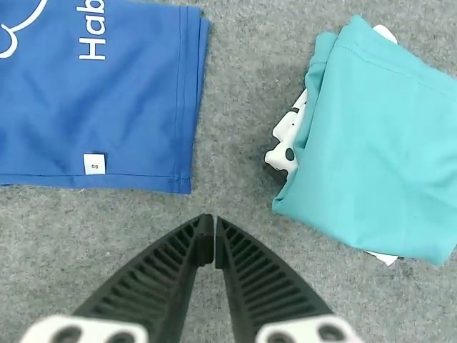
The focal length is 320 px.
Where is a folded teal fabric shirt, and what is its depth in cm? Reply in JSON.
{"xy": [379, 142], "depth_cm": 25.2}
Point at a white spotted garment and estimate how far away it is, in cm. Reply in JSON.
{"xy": [288, 139], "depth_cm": 25.4}
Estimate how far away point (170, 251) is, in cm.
11.1
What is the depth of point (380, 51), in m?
0.254
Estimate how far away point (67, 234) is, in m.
0.242
